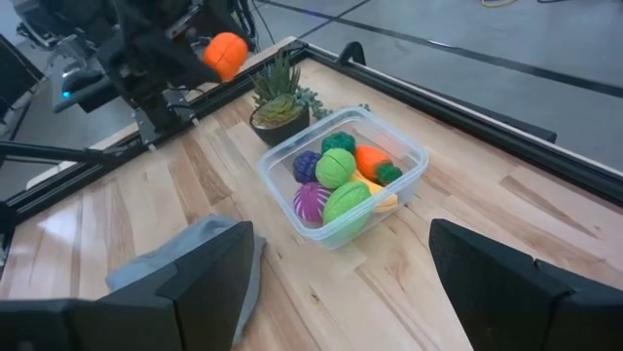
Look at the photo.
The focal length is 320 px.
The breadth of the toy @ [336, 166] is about 0.045 meters.
